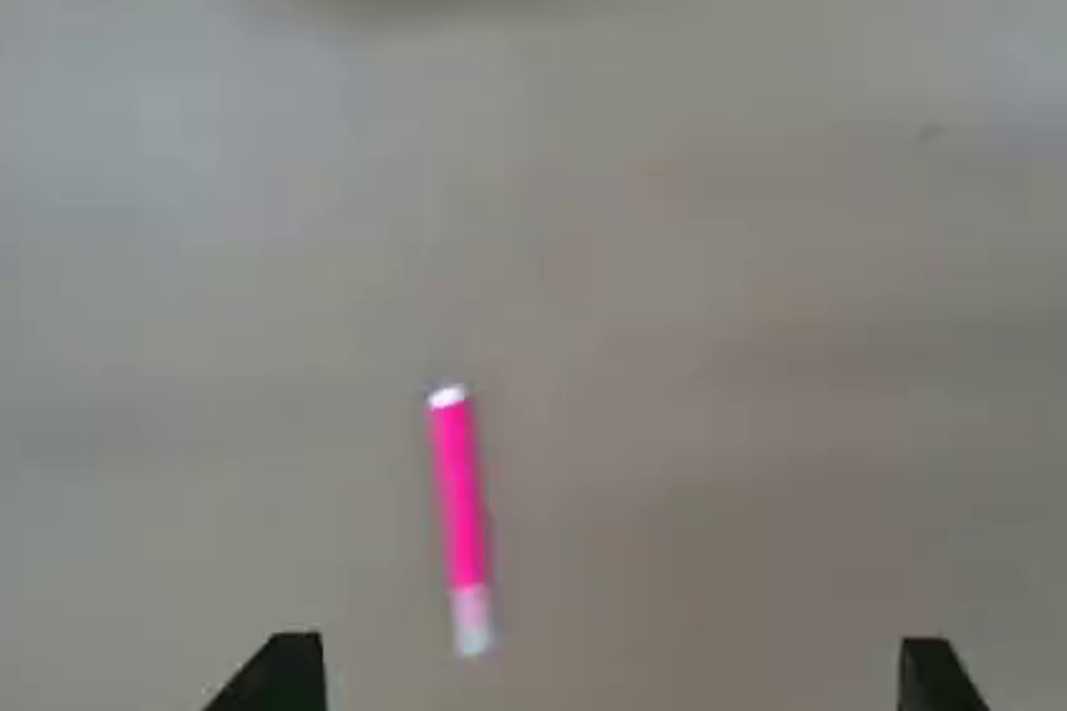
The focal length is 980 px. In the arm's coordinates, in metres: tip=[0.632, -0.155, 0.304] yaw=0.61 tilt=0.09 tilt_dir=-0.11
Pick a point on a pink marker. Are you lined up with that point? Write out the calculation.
Pink marker: pixel (457, 518)
Going straight down, the gripper lands at: (619, 323)
Error right in the image: about -0.078 m
Error up in the image: about -0.093 m
Image right, in the arm's axes = (cos(yaw), sin(yaw)) = (cos(0.61), sin(0.61)) = (0.820, 0.573)
Image up, in the arm's axes = (-sin(yaw), cos(yaw)) = (-0.573, 0.820)
Move = error right * image right + error up * image up = -0.078 * (0.820, 0.573) + (-0.093) * (-0.573, 0.820) = (-0.011, -0.121) m
New position = tip + move = (0.632, -0.155) + (-0.011, -0.121) = (0.621, -0.276) m
Length of the move = sqrt((-0.011)^2 + (-0.121)^2) = 0.121 m
Lined up (within 0.02 m)? 0.121 >= 0.02, so no
